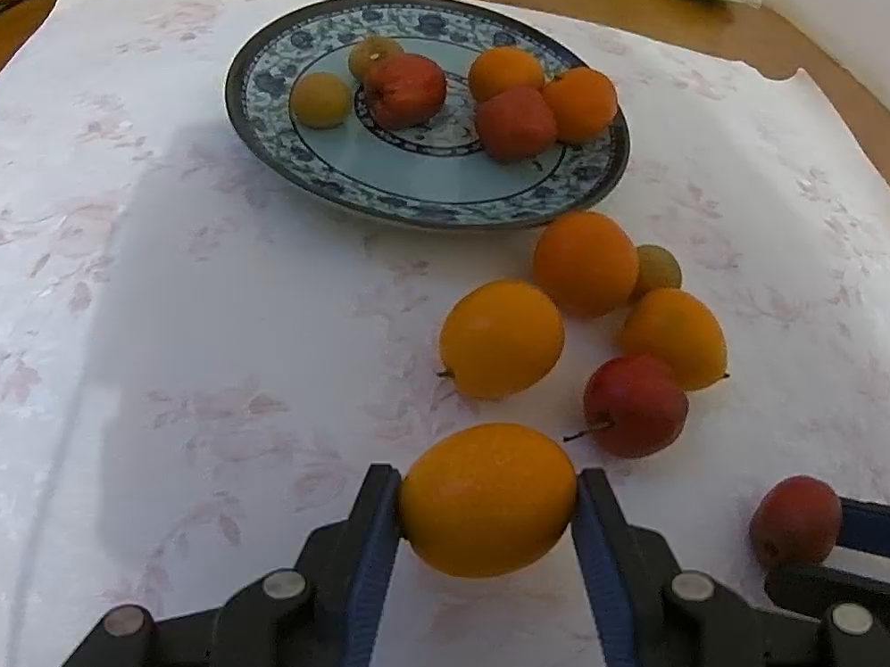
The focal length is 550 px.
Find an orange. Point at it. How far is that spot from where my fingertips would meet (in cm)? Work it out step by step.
Where the fingertips would meet: at (481, 485), depth ≈ 13.1 cm
Orange: at (486, 502), depth ≈ 10.5 cm
Ahead = object depth − fingertip depth = 10.5 − 13.1 = -2.6 cm
Right of the fingertips ≈ 0.1 cm
Down from the fingertips ≈ -0.3 cm
Total distance = √(ahead² + right² + down²) = √((-2.6)² + 0.1² + (-0.3)²) = 2.6 cm
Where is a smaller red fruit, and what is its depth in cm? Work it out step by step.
Position in the image: (636, 406)
Edge pixels: (624, 356), (647, 455)
Size in pixels = √((647 − 624)² + (455 − 356)²) = 102 px
Real size ≈ 3.0 cm
Distance from the camera = focal length × real size ÷ size in pixels = 550 × 3.0 ÷ 102 = 16.2 cm
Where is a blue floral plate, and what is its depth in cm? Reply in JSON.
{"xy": [432, 176], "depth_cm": 20.4}
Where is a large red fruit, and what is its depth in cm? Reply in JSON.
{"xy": [799, 514], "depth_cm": 14.4}
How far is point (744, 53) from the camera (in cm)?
41.2
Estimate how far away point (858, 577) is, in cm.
12.3
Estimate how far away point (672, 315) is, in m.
0.17
